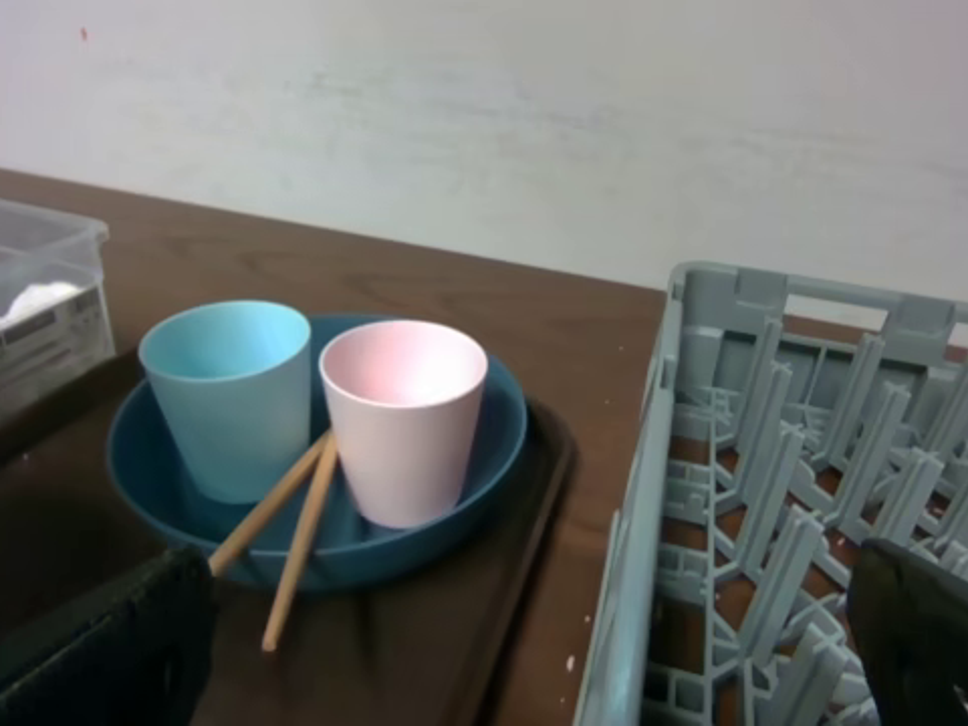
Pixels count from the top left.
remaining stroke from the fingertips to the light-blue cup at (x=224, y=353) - 231 mm
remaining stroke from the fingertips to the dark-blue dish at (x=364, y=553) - 137 mm
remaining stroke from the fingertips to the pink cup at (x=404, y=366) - 224 mm
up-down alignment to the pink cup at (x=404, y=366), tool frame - Down by 67 mm
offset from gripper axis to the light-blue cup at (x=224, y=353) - Left by 150 mm / down by 64 mm
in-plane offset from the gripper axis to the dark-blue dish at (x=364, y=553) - Left by 63 mm / down by 111 mm
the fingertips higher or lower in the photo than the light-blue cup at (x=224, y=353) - Lower
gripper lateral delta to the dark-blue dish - Left by 63 mm
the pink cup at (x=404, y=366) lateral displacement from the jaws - Left by 57 mm
